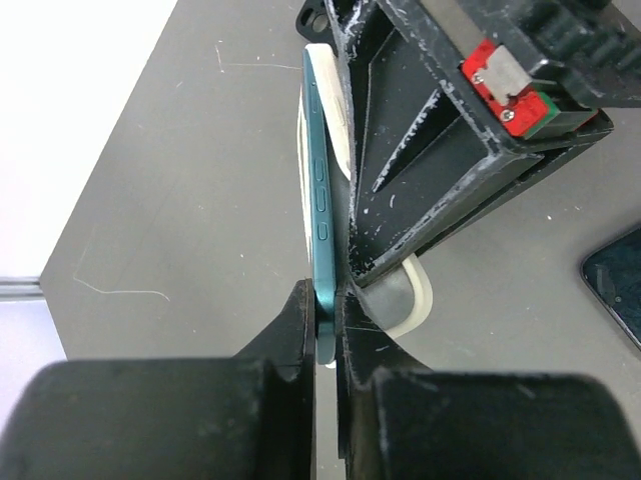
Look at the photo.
**Question:** Estimate the camera's range to the teal phone seen at (318, 200).
Options: 151 mm | 293 mm
**Answer:** 151 mm

**Question:** For this image, determine the depth of the spot at (233, 259).
Options: 398 mm | 182 mm | 590 mm | 269 mm
**Answer:** 398 mm

**Question:** distance camera the cream phone case seen at (336, 120)
Options: 164 mm | 346 mm | 78 mm
**Answer:** 164 mm

**Question:** Guess how far the spot at (538, 289) is from the lens.
Options: 245 mm | 612 mm | 387 mm | 967 mm
**Answer:** 245 mm

**Question:** From where this photo was taken, how far away is the spot at (67, 76)?
Options: 337 mm | 501 mm | 743 mm
**Answer:** 501 mm

